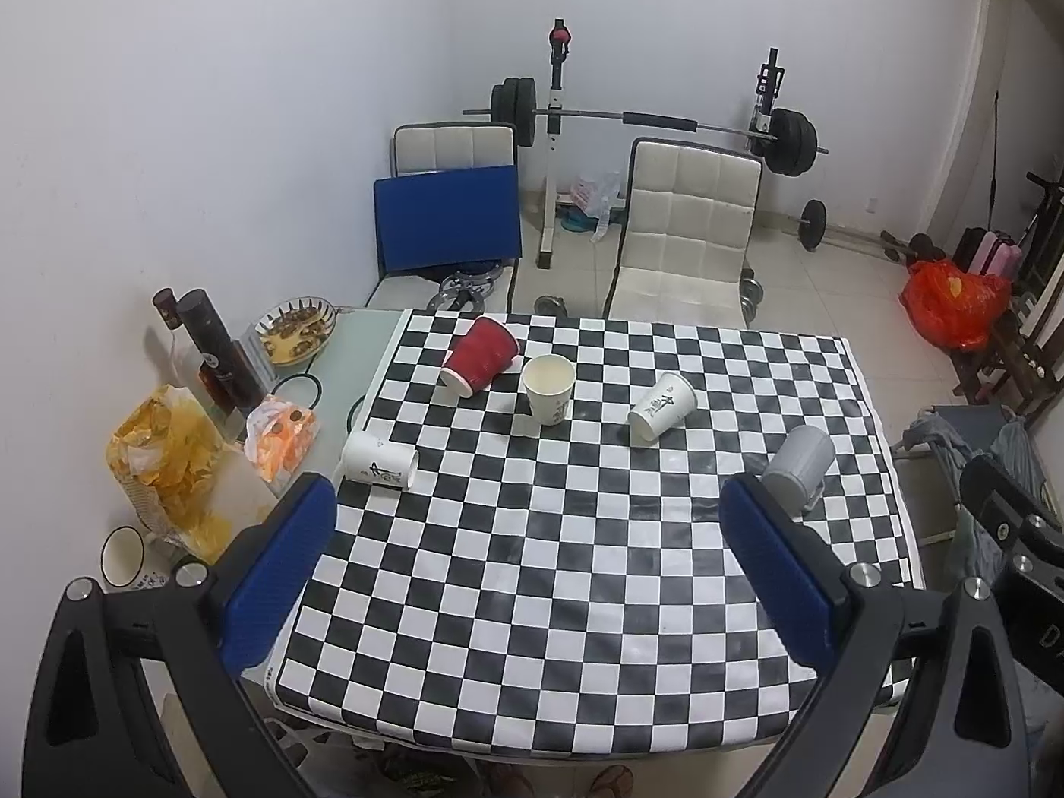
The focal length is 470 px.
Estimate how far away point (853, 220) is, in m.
2.347
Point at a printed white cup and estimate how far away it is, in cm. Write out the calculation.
Pixel: (662, 406)
Opposite edges: (631, 443), (687, 381)
Apparent size = sqrt((687 - 631)^2 + (443 - 381)^2) = 84 px
True size: about 12.2 cm
Depth = focal length * true size / apparent size = 470 * 12.2 / 84 = 68.3 cm
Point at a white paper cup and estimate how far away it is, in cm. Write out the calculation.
Pixel: (547, 387)
Opposite edges: (548, 354), (548, 425)
Apparent size = 425 - 354 = 71 px
True size: about 10.4 cm
Depth = focal length * true size / apparent size = 470 * 10.4 / 71 = 68.8 cm
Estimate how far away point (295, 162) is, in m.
0.903
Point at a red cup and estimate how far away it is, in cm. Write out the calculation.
Pixel: (481, 355)
Opposite edges: (451, 388), (506, 328)
Apparent size = sqrt((506 - 451)^2 + (388 - 328)^2) = 81 px
True size: about 13.0 cm
Depth = focal length * true size / apparent size = 470 * 13.0 / 81 = 75.4 cm
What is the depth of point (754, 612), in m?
0.461
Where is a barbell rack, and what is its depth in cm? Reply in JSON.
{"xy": [643, 121], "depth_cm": 189.4}
